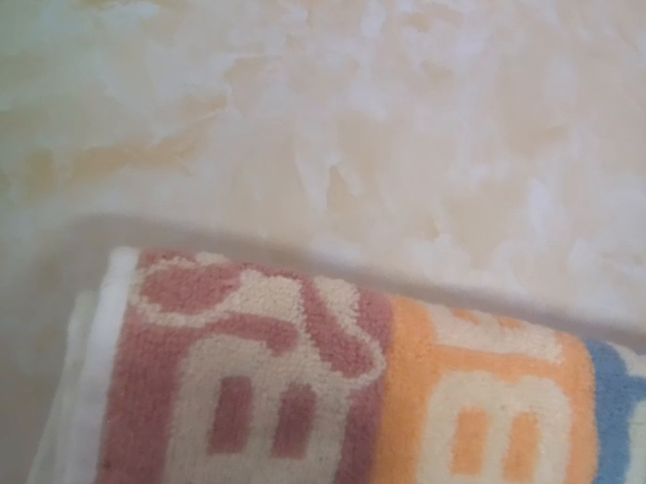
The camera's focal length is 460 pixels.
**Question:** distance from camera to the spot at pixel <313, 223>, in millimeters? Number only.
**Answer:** 143

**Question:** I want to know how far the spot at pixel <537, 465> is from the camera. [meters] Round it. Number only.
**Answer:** 0.12

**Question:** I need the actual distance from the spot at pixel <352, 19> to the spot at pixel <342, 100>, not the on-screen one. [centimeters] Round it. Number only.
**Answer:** 3

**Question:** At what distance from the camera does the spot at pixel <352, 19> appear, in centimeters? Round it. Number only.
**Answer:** 16

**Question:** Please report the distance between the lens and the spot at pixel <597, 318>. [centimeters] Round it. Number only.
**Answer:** 16

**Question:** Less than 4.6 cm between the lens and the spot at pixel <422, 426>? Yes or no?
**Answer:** No.

